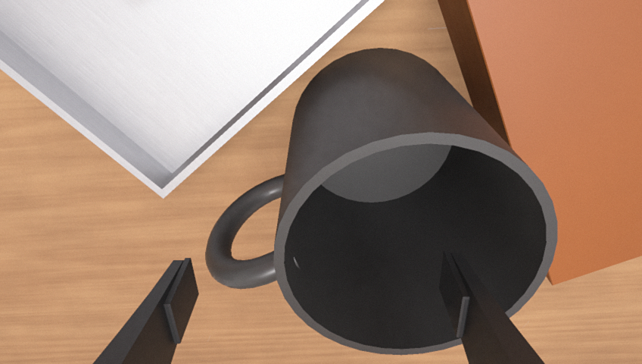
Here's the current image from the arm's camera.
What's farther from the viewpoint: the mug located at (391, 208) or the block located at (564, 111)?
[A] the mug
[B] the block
[A] the mug
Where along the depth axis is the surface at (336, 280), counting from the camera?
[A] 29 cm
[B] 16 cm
[B] 16 cm
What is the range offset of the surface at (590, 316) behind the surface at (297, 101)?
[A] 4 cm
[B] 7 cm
[B] 7 cm
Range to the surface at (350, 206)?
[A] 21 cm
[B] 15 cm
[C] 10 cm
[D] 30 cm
[A] 21 cm
